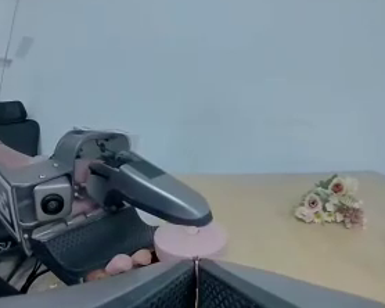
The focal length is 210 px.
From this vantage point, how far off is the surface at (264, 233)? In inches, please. The depth is 16.5 inches.
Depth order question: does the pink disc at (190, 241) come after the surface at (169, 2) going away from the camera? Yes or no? No.
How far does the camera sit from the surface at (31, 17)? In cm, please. Depth: 127.0 centimetres.
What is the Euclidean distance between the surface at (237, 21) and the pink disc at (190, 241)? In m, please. Around 1.133 metres.
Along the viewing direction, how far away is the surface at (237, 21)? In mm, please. 960 millimetres.
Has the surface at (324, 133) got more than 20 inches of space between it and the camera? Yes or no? Yes.
